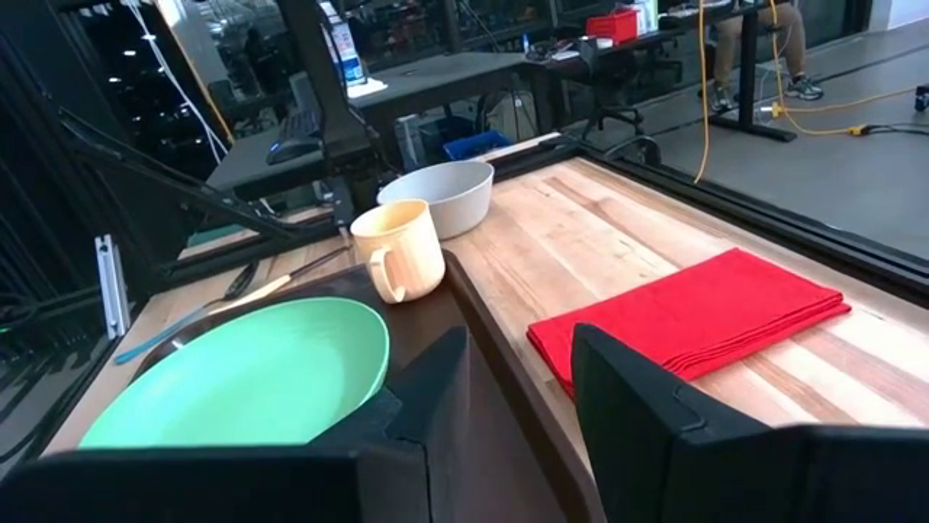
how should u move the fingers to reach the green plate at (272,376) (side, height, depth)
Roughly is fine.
0.20 m to the left; 0.20 m down; 0.29 m forward
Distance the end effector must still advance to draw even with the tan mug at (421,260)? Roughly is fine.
0.37 m
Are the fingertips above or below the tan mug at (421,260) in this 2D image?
below
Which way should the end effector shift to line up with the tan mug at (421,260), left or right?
left
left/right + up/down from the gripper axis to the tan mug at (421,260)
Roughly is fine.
0.07 m to the left; 0.12 m down
